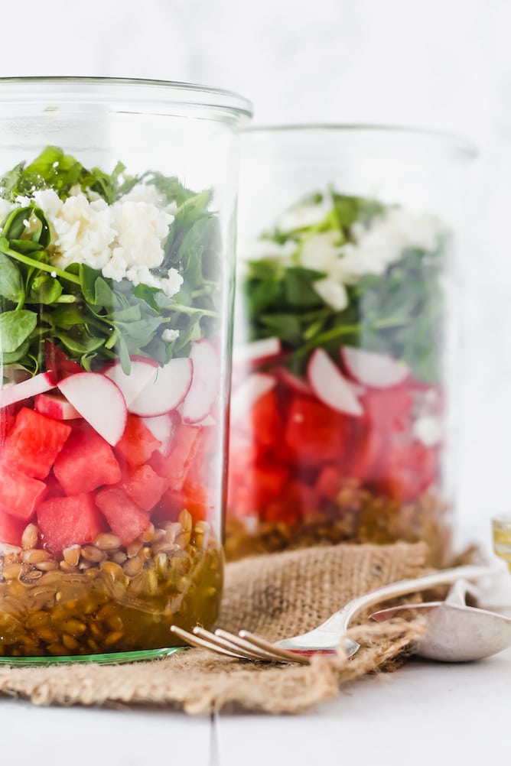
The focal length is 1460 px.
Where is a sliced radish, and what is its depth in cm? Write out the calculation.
Pixel: (201, 382)
Endpoints: (195, 422), (208, 341)
Apparent size = sqrt((208 - 195)**2 + (422 - 341)**2) = 82 px
Physical size ~ 2.5 cm
Depth = focal length * physical size / apparent size = 1460 * 2.5 / 82 = 44.5 cm
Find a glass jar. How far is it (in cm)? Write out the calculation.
Pixel: (346, 336)
Endpoints: (333, 541), (355, 128)
Apparent size = sqrt((355 - 333)**2 + (541 - 128)**2) = 414 px
Physical size ~ 15.7 cm
Depth = focal length * physical size / apparent size = 1460 * 15.7 / 414 = 55.4 cm
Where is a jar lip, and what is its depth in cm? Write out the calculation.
Pixel: (373, 129)
Endpoints: (246, 127), (476, 145)
Apparent size = sqrt((476 - 246)**2 + (145 - 127)**2) = 231 px
Physical size ~ 8.7 cm
Depth = focal length * physical size / apparent size = 1460 * 8.7 / 231 = 55.0 cm
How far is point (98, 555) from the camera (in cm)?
42.6
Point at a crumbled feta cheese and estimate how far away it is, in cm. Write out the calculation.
Pixel: (110, 234)
Endpoints: (17, 202), (180, 277)
Apparent size = sqrt((180 - 17)**2 + (277 - 202)**2) = 179 px
Physical size ~ 5.2 cm
Depth = focal length * physical size / apparent size = 1460 * 5.2 / 179 = 42.4 cm
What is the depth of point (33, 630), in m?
0.428
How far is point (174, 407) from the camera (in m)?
0.439
